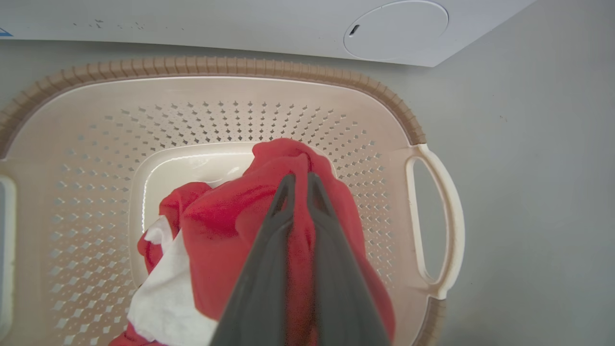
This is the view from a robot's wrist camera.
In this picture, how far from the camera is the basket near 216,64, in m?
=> 0.167 m.
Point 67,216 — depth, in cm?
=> 18.2 cm.
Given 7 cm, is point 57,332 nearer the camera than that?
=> No.
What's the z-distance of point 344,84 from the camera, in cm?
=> 18.6 cm.
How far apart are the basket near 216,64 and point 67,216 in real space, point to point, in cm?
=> 17.1 cm.
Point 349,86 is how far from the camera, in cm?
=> 18.7 cm.
